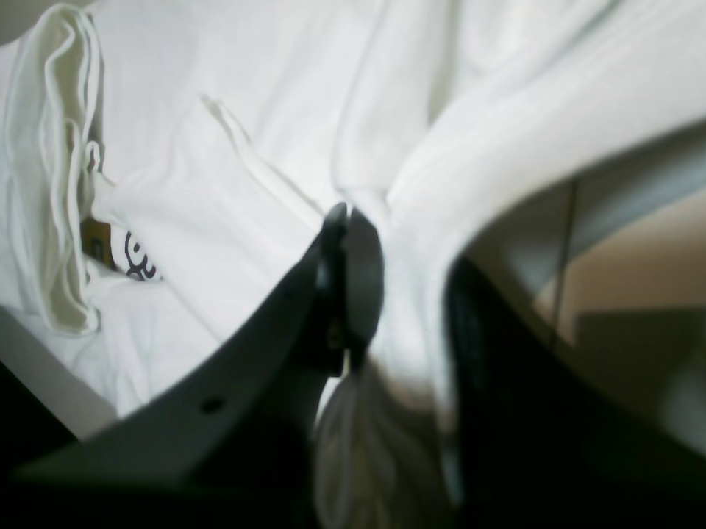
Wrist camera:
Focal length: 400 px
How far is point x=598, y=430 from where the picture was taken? 5.2 cm
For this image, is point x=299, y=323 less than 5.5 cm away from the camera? no
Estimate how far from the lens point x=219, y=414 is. 5.6 cm
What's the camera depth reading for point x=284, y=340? 7.1 cm
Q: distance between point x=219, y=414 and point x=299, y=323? 2.3 cm
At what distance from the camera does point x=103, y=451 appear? 5.1 cm
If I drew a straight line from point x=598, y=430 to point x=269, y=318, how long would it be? 5.7 cm
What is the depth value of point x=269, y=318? 7.8 cm
